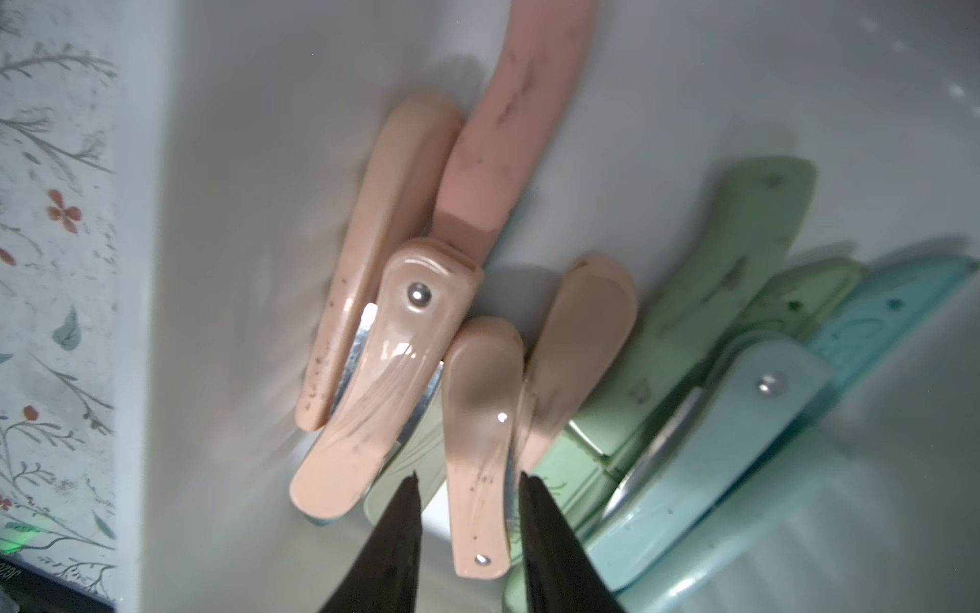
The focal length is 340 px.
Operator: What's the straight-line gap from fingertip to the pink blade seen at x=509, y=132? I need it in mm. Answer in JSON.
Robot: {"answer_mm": 87}
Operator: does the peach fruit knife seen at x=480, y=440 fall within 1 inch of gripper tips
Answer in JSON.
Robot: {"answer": true}
